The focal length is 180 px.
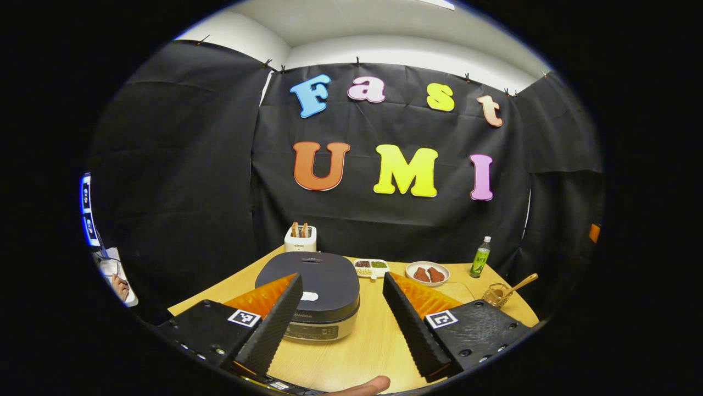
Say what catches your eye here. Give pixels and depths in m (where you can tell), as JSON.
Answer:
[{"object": "white toaster", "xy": [299, 241], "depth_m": 0.612}, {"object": "wire chopstick holder", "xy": [496, 297]}, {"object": "wooden spoon", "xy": [520, 284]}, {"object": "green bottle", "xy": [480, 257], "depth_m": 0.559}, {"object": "pale button", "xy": [309, 296], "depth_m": 0.256}]

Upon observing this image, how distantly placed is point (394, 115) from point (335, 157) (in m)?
0.43

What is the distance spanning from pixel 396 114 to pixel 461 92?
55.2 cm

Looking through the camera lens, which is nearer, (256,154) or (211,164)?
(211,164)

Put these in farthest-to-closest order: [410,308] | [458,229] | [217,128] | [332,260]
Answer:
[458,229] > [217,128] > [332,260] > [410,308]

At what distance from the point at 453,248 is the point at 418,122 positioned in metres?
0.85

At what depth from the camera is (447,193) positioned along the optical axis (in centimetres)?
86.4

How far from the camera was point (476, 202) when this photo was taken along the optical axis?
0.82 metres

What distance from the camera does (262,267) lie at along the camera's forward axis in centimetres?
59.9

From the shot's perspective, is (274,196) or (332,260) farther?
(274,196)

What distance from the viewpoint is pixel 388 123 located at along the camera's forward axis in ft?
2.87

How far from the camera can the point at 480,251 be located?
0.57 meters

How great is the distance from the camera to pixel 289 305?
0.319 ft

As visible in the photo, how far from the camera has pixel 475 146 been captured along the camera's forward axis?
2.630 feet

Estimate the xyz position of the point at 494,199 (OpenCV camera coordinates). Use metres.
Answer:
(0.848, -0.009, 0.787)

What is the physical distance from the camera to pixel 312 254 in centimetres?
44.0

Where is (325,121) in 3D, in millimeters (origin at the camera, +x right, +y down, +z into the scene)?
(-150, -511, 896)

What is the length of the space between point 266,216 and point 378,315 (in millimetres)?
844
